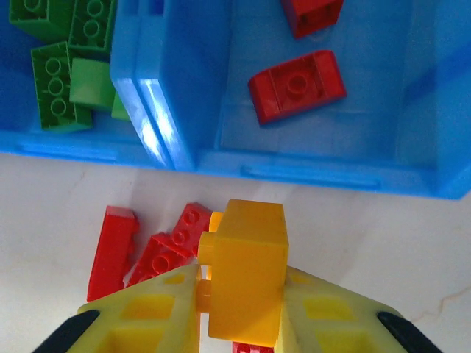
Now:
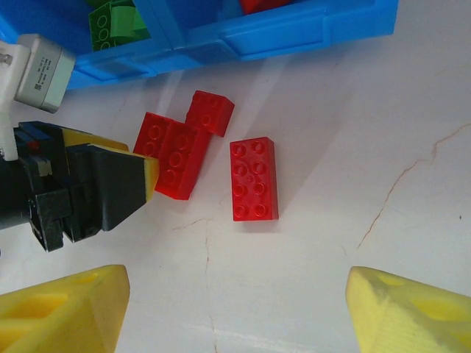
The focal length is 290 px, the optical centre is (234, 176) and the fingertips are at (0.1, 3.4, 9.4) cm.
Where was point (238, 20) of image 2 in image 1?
[269, 160]
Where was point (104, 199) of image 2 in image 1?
out of view
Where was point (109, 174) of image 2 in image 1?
out of view
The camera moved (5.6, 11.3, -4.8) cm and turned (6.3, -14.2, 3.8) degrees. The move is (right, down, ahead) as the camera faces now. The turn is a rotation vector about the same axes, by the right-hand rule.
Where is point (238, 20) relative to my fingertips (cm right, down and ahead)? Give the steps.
Same point in image 1: (269, 160)
Lens distortion: small
Corrected for the turn = (269, 160) rotated by (-6.3, 14.2, -3.8) degrees = (346, 187)
Parallax in y = 187 - 20 = 167 px
Pixels from centre = 187 - 176 = 11 px
Depth = (focal length × move down - pixels from centre × move ahead) / parallax = (290 × 11.3 - 11 × (-4.8)) / 167 = (3277 - (-52.8)) / 167 = 3329.8 / 167 = 19.9 cm
Right of the camera = (x - centre x) × depth / focal length = (238 - 234) × 19.9 / 290 = 0.3 cm
Down from the camera = (y - centre y) × depth / focal length = (20 - 176) × 19.9 / 290 = -10.7 cm
From the fingertips = (right, down, depth) - fingertips = (0.3, -10.7, 19.9) - (0.1, 3.4, 9.4) = (0.2, -14.1, 10.5) cm
Between the fingers? no
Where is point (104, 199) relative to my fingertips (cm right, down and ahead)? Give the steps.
Same point in image 1: out of view, so can't triangulate
Depth by eye ≈ 19.5 cm
Right of the camera = (x - centre x) × depth / focal length = (104 - 234) × 19.5 / 290 = -8.7 cm
Down from the camera = (y - centre y) × depth / focal length = (199 - 176) × 19.5 / 290 = 1.5 cm
From the fingertips = (right, down, depth) - fingertips = (-8.7, 1.5, 19.5) - (0.1, 3.4, 9.4) = (-8.8, -1.9, 10.1) cm
Between the fingers? no
